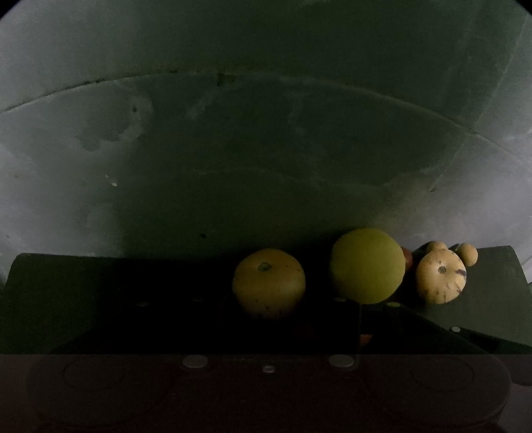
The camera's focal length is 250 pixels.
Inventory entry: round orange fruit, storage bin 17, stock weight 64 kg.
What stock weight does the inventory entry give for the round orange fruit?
The stock weight given is 64 kg.

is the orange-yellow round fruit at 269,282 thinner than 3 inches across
yes

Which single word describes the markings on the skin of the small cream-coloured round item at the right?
Speckled

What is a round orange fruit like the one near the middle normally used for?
It is normally eaten or squeezed for juice.

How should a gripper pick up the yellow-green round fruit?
Grip it gently to avoid bruising.

